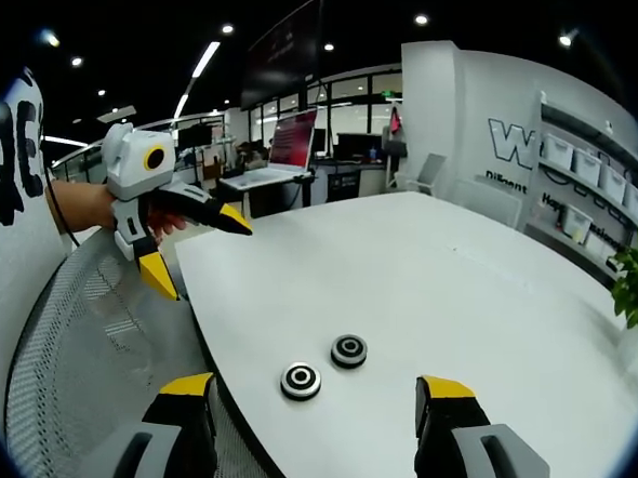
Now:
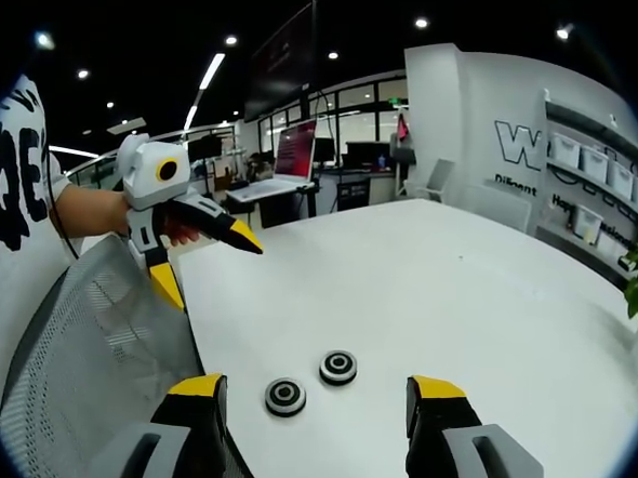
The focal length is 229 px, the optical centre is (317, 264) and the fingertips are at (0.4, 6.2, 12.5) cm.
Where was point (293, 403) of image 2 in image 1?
[309, 386]
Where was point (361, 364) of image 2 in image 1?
[369, 349]
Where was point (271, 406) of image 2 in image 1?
[288, 389]
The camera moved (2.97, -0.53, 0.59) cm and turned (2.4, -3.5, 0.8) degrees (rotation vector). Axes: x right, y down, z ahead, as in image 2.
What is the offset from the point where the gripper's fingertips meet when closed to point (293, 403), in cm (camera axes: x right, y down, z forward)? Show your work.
In image 1: (309, 386)
Lens distortion: too large to triangulate
Depth ≈ 19.4 cm
Right of the camera ≈ -2.3 cm
Down from the camera ≈ 13.6 cm
From the fingertips = (right, down, depth) - fingertips = (-2.3, 13.6, 19.4) - (0.4, 6.2, 12.5) = (-2.7, 7.4, 6.9) cm
Between the fingers? no
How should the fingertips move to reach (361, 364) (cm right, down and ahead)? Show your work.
In image 1: (369, 349)
Lens distortion: small
Without the rotation = (369, 349) rotated by (-2.4, 3.5, -0.8) degrees = (386, 361)
Parallax in x = 386 - 361 = 25 px
Pixels from centre = 386 - 317 = 69 px
Depth = (focal length · move right - pixels from centre · move ahead) / parallax = (229 · 2.97 - 69 · 0.59) / 25 = (680.13 - 40.71) / 25 = 639.42 / 25 = 25.6 cm
Right of the camera ≈ 5.4 cm
Down from the camera ≈ 12.3 cm
From the fingertips = (right, down, depth) - fingertips = (5.4, 12.3, 25.6) - (0.4, 6.2, 12.5) = (5.0, 6.1, 13.1) cm
Between the fingers? no
